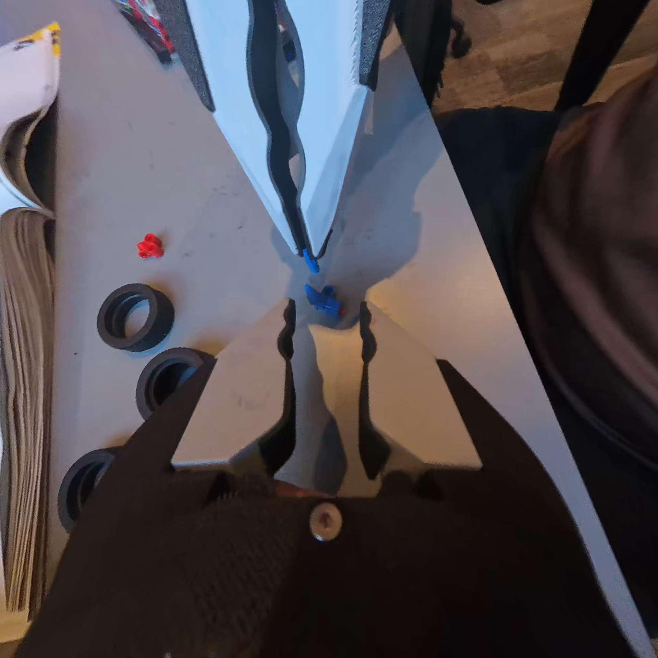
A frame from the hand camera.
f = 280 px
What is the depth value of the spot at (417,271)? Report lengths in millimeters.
About 162 millimeters from the camera.
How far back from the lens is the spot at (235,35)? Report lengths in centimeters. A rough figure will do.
Maybe 9 centimeters.
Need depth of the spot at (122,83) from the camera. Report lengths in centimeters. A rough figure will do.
Roughly 25 centimeters from the viewpoint.
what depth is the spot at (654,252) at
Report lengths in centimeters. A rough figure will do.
14 centimeters, roughly.
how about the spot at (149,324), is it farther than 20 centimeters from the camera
No.
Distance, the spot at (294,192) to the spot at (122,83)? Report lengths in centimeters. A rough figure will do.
It's about 27 centimeters.
